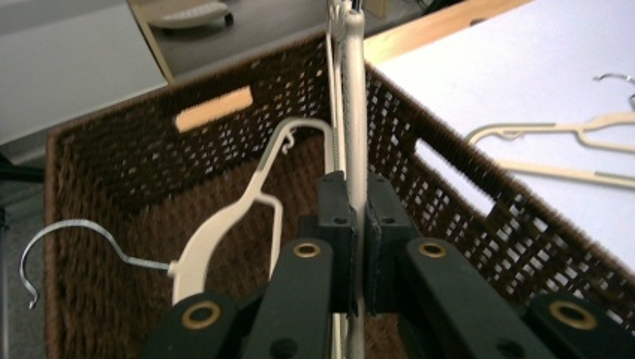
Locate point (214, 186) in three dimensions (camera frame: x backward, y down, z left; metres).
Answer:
(-0.351, 0.008, 0.110)

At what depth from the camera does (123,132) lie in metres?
0.28

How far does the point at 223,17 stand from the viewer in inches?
68.06

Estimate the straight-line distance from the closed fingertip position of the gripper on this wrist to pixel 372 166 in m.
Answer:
0.24

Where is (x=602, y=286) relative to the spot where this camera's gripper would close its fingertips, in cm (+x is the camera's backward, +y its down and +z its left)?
(-5.9, 5.1, -14.2)

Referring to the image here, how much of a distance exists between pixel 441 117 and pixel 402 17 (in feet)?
5.17

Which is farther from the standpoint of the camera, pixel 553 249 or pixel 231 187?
pixel 231 187

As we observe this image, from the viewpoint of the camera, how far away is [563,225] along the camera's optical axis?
0.582 ft

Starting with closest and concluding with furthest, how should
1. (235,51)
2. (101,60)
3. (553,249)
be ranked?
(553,249) → (101,60) → (235,51)

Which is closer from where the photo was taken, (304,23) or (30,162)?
(30,162)

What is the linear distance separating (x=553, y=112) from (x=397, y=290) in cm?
44.3

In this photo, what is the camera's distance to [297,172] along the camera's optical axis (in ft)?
1.17

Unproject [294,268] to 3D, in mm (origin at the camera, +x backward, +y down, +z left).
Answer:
(-65, 18, 4)

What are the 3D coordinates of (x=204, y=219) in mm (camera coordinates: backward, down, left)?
(-327, 41, 113)

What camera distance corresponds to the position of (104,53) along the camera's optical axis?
1.15 meters

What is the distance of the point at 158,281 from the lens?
0.29 metres

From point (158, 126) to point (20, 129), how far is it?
4.133ft

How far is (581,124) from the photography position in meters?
0.39

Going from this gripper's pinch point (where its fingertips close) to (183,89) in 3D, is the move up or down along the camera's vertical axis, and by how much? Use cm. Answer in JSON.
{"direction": "up", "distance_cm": 8.5}

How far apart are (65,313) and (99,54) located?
1.28 m

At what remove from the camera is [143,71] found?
50.04 inches

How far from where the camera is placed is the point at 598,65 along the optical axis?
0.46 m

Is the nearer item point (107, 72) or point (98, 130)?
point (98, 130)

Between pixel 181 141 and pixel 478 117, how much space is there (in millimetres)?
348

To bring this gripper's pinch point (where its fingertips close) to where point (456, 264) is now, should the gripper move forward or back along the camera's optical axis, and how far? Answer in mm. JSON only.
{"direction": "back", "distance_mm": 46}

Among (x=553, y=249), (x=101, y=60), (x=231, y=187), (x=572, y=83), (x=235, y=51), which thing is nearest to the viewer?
(x=553, y=249)

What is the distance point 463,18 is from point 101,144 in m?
0.61
